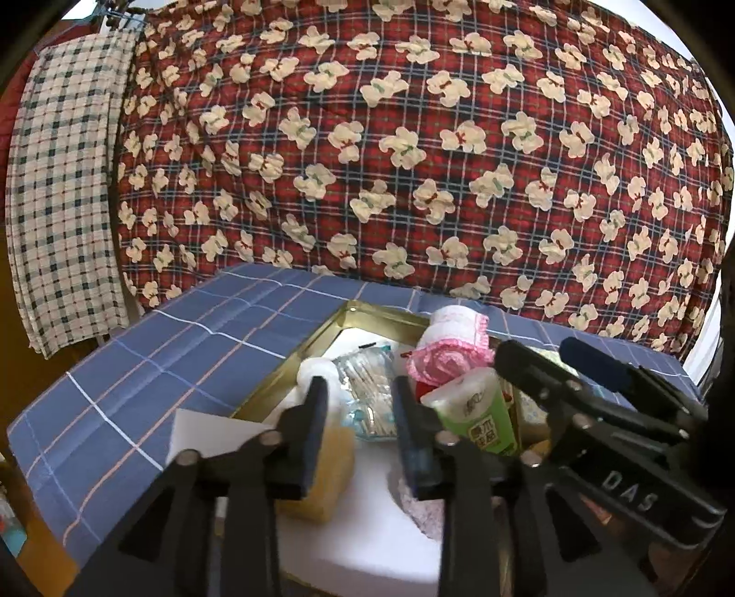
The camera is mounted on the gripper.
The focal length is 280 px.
### Which has the lower depth value, the blue checked sheet at column 137, row 367 or the surface at column 361, row 160?
The blue checked sheet at column 137, row 367

### Let me check the distance from the blue checked sheet at column 137, row 367 to the surface at column 581, row 210. Don't use digits.
Twenty-eight inches

### Where along the depth axis is the surface at column 581, row 210, counting from the camera? Don't use digits.
Fourteen inches

### Based on this photo, what's the distance between the surface at column 155, row 127 and the surface at column 361, row 160? Don't use digits.
Twenty-three inches

### Quick one: how much further out is the surface at column 302, row 168 than the surface at column 407, row 94? Don't use digits.
Four inches

### Estimate depth: the surface at column 155, row 127. Don't use digits.
Eighteen inches

### please estimate depth for the surface at column 405, row 430
Don't use digits.
Four inches

